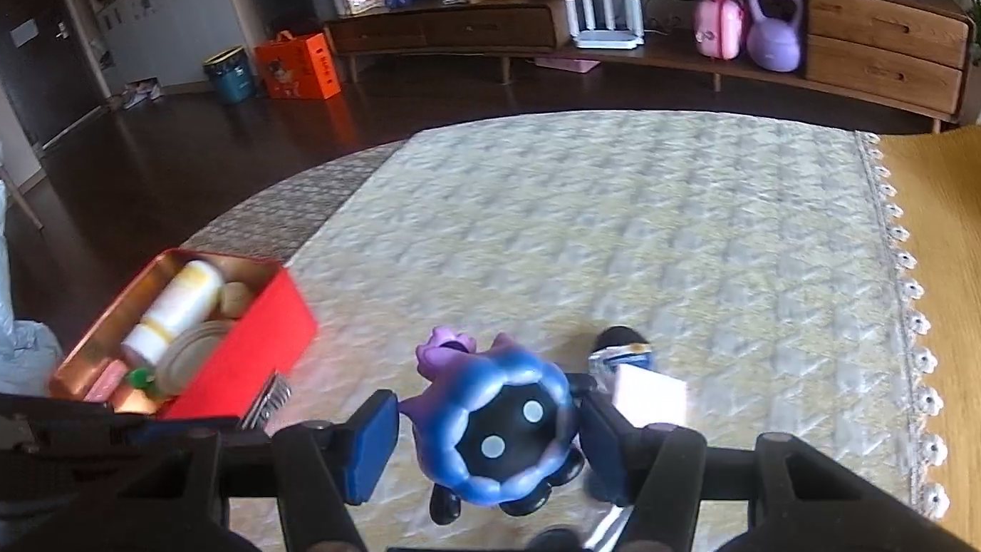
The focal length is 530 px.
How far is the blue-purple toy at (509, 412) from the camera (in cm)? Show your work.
Physical size ~ 4.1 cm
Edge pixels: (415, 439), (570, 396)
Apparent size = sqrt((570 - 415)**2 + (439 - 396)**2) = 161 px
Depth = focal length * physical size / apparent size = 530 * 4.1 / 161 = 13.5 cm
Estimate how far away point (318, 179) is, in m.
0.610
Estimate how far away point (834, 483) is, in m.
0.068
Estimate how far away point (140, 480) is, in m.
0.068
